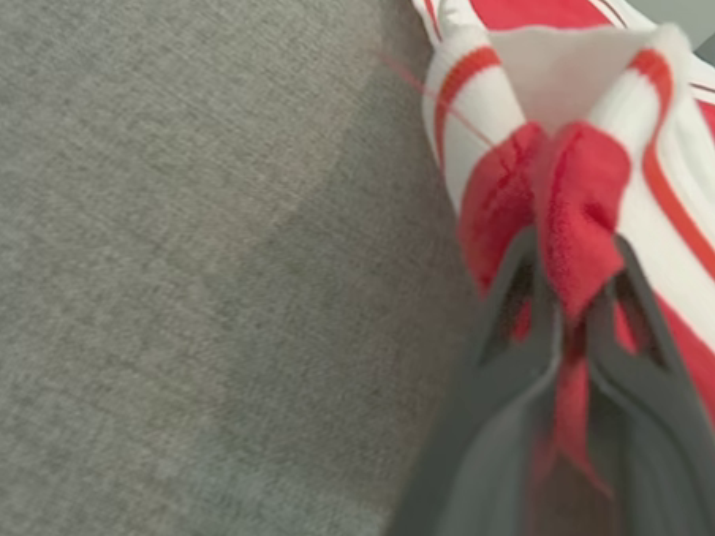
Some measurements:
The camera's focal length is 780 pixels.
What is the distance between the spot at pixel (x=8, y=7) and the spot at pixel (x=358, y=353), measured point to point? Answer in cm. 9.2
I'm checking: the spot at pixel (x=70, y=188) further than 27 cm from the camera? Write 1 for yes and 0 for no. 0
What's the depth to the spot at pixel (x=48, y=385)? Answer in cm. 12.9
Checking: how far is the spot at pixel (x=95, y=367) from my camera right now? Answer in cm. 13.3
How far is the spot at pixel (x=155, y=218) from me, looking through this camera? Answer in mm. 150
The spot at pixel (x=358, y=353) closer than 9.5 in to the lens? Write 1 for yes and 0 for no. 1
